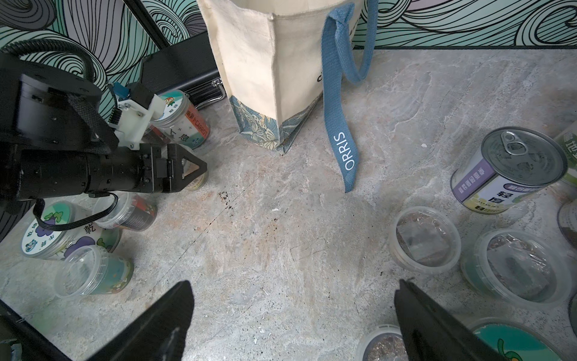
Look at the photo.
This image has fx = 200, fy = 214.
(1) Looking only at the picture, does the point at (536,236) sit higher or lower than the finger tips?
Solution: Higher
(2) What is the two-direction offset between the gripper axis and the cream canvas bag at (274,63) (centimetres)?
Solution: Left: 2.6 centimetres and up: 9.5 centimetres
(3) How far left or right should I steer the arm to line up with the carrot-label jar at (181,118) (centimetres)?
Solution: Left: 23.0 centimetres
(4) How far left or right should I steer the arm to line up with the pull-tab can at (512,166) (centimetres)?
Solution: Right: 24.6 centimetres
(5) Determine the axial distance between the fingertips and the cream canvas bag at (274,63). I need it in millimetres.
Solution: 216 millimetres
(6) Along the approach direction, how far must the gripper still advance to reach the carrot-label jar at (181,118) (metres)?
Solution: 0.350 metres
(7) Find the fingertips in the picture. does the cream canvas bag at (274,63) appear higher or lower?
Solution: Higher
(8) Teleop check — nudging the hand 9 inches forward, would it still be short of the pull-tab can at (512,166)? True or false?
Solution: False
